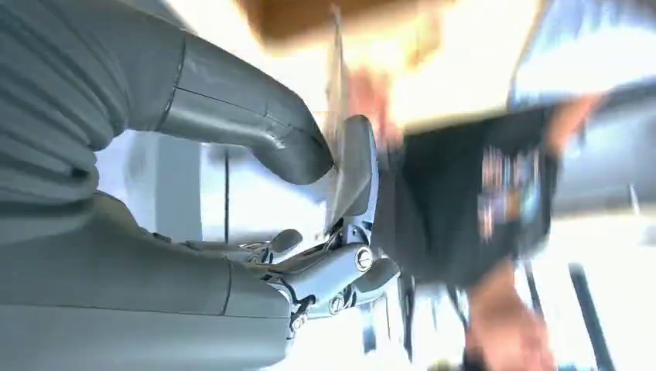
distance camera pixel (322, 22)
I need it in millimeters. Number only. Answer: 211
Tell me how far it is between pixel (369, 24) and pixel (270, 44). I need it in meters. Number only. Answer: 0.064
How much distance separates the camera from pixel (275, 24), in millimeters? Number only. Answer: 220
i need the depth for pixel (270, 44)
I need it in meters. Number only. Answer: 0.216
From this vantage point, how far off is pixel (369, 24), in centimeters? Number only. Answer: 20.2
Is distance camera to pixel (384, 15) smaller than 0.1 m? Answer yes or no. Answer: No
